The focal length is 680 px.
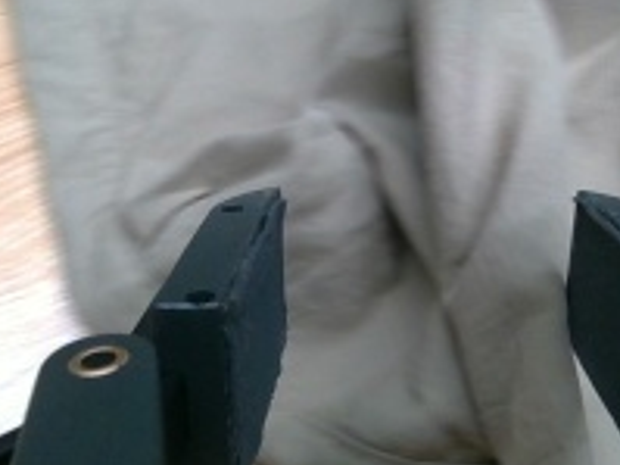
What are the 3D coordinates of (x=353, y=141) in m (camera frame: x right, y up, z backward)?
(0.011, 0.022, -0.166)

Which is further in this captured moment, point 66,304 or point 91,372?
point 66,304

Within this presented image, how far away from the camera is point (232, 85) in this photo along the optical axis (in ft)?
0.59

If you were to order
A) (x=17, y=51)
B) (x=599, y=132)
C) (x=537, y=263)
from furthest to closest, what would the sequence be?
(x=17, y=51), (x=599, y=132), (x=537, y=263)

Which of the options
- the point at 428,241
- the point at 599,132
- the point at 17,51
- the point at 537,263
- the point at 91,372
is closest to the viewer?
the point at 91,372

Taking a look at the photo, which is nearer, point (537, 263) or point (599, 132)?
point (537, 263)

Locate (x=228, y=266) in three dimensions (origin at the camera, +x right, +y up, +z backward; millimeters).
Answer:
(-10, -4, -82)

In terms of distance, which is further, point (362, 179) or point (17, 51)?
point (17, 51)

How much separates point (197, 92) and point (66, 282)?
59 millimetres

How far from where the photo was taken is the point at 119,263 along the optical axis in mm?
150

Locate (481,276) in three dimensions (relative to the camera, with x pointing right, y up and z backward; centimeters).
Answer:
(3.3, -0.8, -12.9)

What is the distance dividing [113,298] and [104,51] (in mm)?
78

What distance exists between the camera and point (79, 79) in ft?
0.60

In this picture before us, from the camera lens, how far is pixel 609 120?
169mm

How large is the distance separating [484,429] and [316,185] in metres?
0.07

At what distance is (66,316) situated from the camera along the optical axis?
0.15m

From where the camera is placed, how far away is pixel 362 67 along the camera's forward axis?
6.94 inches

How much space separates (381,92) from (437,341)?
6.9 centimetres

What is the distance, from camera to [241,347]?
0.261ft

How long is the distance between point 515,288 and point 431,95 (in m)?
0.05

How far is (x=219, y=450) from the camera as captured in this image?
0.256ft

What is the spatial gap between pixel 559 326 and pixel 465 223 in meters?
0.03

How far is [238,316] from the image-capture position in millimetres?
77
